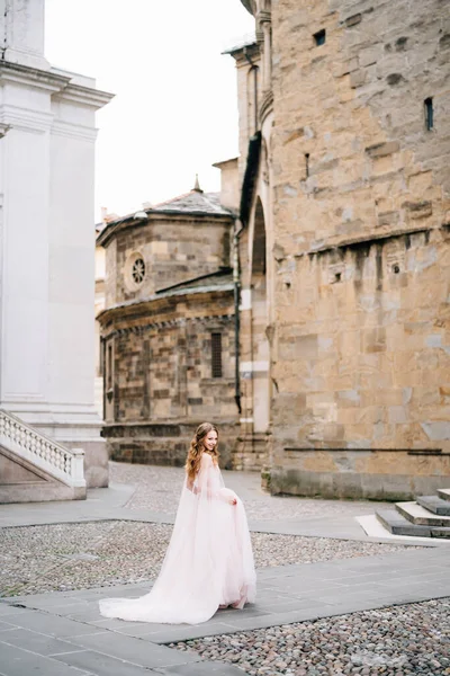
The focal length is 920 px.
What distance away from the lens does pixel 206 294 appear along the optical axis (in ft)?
113

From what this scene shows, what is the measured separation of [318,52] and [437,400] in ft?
26.9

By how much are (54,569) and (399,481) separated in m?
9.81

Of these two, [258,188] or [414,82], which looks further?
[258,188]

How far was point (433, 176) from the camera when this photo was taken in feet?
58.7

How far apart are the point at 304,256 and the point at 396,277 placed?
251 cm

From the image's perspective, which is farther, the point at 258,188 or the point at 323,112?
the point at 258,188

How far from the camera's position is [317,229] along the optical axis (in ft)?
65.3

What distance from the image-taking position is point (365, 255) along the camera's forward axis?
18969mm

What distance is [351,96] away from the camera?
19.4 m

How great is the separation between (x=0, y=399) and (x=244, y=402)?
43.6 ft

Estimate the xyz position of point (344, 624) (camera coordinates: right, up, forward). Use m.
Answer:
(0.87, -2.08, 6.65)

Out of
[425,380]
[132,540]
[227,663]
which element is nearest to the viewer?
[227,663]

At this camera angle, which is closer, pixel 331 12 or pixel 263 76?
pixel 331 12

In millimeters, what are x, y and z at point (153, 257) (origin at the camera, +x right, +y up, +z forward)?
(-2971, 3345, 38094)

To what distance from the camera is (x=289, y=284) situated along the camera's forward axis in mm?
20359

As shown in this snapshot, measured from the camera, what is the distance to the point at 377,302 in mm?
18703

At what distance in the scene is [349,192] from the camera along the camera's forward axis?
19297 mm

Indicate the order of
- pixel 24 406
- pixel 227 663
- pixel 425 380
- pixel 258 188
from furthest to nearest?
1. pixel 258 188
2. pixel 24 406
3. pixel 425 380
4. pixel 227 663

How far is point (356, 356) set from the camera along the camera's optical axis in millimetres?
18922

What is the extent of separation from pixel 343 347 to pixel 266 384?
13.4 meters

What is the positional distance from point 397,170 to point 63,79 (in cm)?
908

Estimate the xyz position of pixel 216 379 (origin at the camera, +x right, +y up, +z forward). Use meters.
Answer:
(-0.32, -1.55, 34.59)
